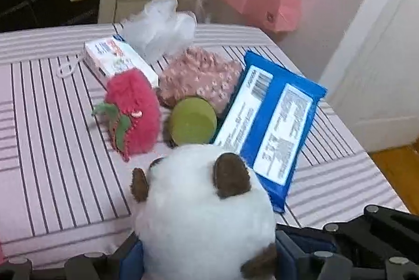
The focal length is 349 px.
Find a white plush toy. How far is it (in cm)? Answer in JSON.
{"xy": [201, 224], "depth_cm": 13.0}
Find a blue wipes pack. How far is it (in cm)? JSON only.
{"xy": [271, 122], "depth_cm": 29.9}
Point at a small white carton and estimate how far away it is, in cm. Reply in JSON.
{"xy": [118, 56], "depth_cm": 31.9}
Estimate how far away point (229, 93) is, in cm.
30.6
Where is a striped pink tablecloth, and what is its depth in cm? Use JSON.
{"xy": [52, 149], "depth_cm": 25.9}
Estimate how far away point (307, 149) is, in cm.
34.4
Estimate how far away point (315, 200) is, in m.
0.301
